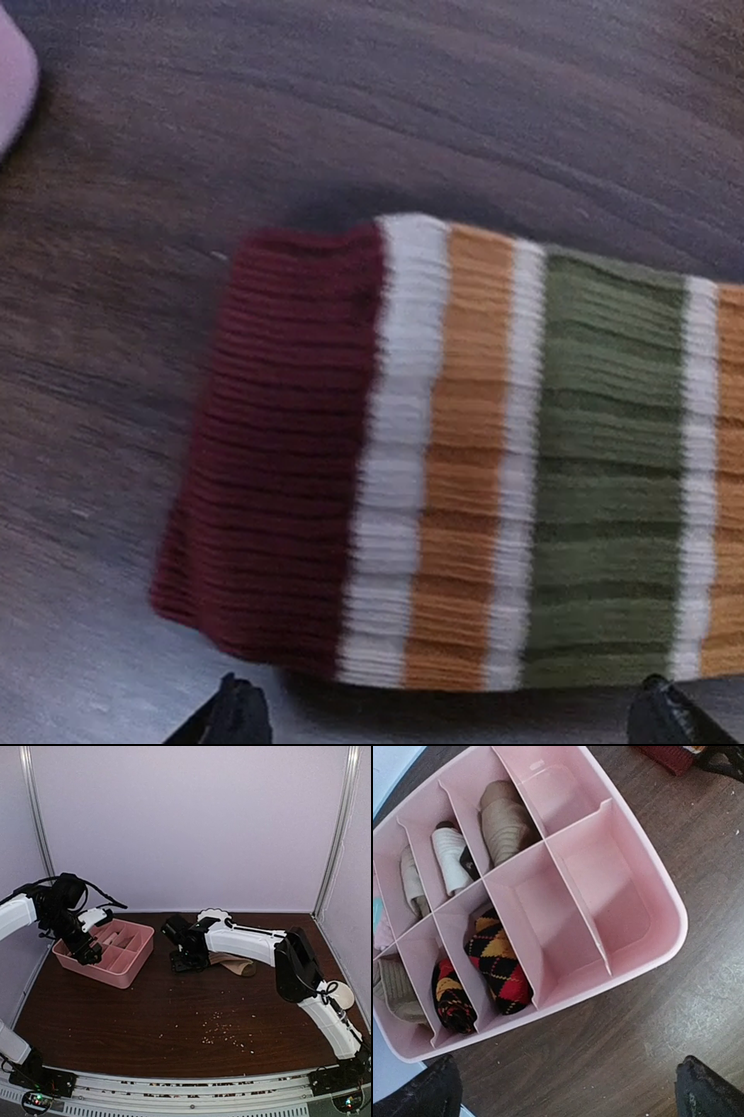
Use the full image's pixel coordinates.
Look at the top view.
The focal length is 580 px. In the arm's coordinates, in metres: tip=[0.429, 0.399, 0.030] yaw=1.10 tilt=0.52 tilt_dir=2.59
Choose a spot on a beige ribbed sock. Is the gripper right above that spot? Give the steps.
Beige ribbed sock: pixel (566, 476)
Spot straight below the gripper: (446, 701)
Gap right in the picture ≈ 0.023 m
Gap up in the picture ≈ 0.042 m
Picture right, in the arm's axes = (cos(yaw), sin(yaw)) = (cos(1.10), sin(1.10)) = (0.454, 0.891)
Picture up, in the arm's axes = (-sin(yaw), cos(yaw)) = (-0.891, 0.454)
Move = gap right × picture right + gap up × picture up = 0.023 × (0.454, 0.891) + 0.042 × (-0.891, 0.454) = (-0.027, 0.040) m
New position = tip + move = (0.429, 0.399) + (-0.027, 0.040) = (0.402, 0.439) m
Distance to move = √((-0.027)² + 0.040²) = 0.048 m
Lined up (within 0.02 m)? 0.048 ≥ 0.02, so no
